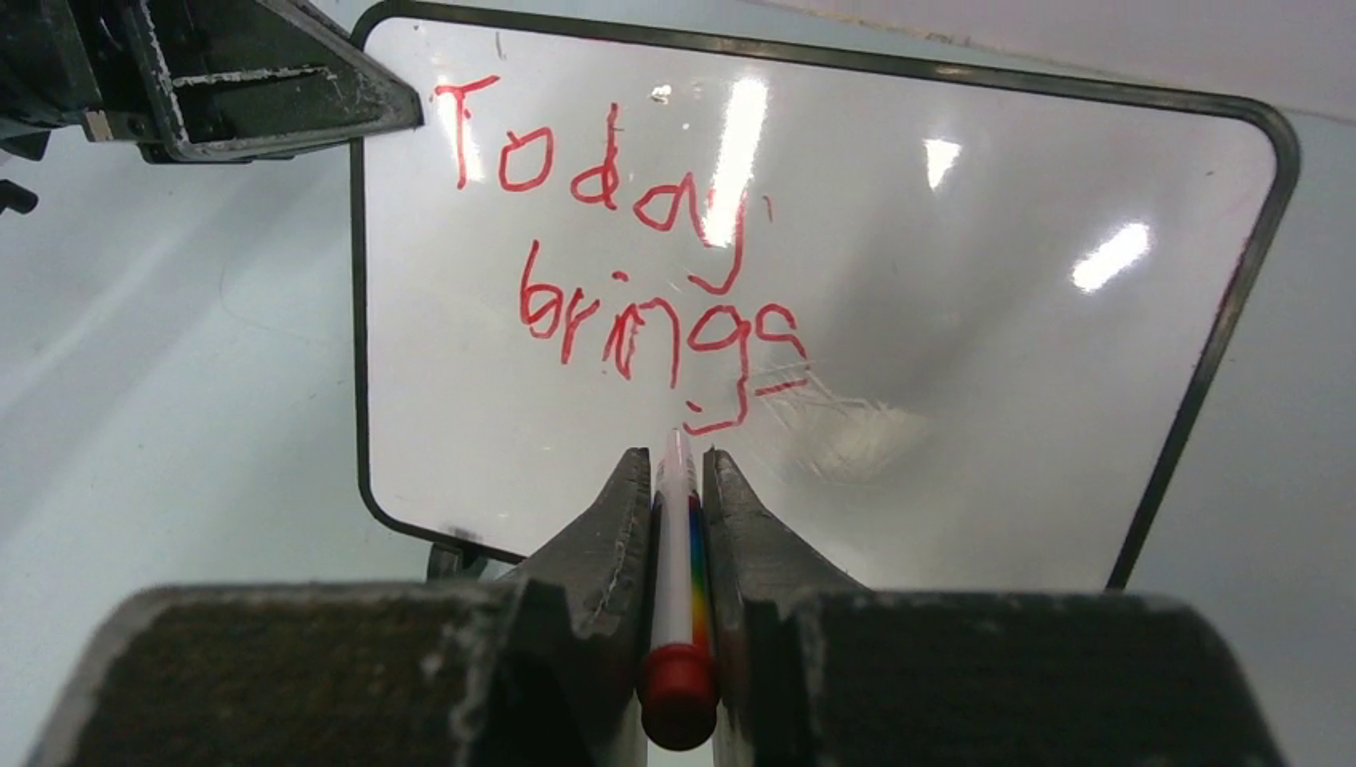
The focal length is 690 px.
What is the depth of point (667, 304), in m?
0.241
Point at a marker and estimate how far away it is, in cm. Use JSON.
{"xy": [675, 687], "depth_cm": 7.3}
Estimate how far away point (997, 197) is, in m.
0.209
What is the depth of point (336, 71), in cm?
23.3
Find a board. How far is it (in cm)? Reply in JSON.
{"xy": [888, 267], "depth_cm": 22.1}
